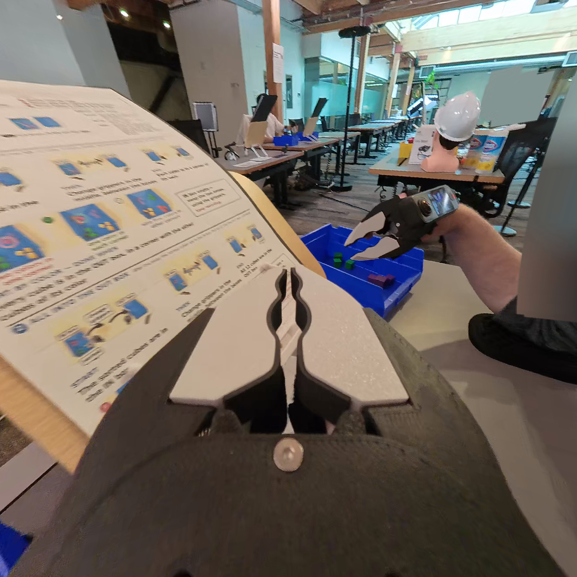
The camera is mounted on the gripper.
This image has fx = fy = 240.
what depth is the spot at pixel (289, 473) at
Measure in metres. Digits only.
0.047
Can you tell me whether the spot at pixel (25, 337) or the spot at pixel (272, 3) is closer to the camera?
spot at pixel (25, 337)
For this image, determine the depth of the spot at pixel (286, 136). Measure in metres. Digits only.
3.069
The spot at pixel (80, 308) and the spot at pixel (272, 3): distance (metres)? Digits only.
4.984
